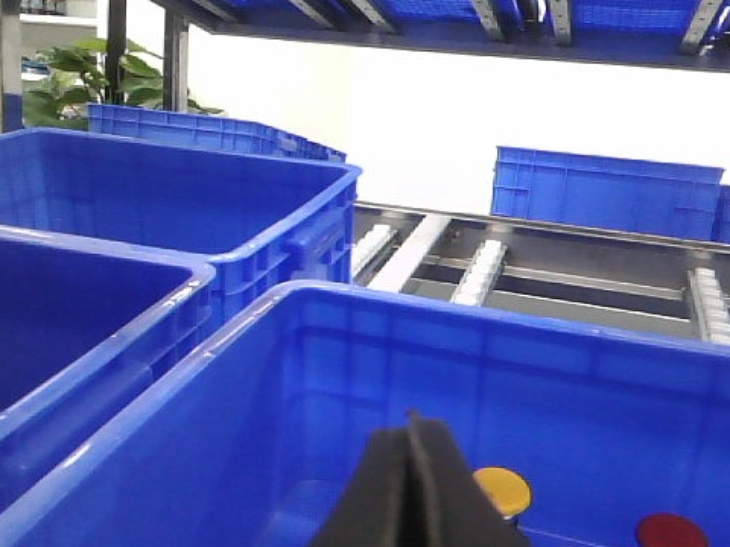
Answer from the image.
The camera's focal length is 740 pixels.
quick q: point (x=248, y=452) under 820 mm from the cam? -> yes
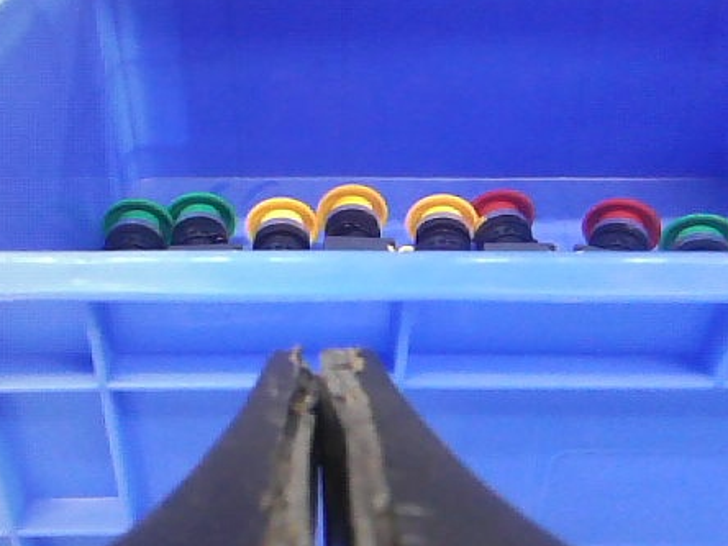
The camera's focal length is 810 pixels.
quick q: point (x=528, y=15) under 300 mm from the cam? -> no
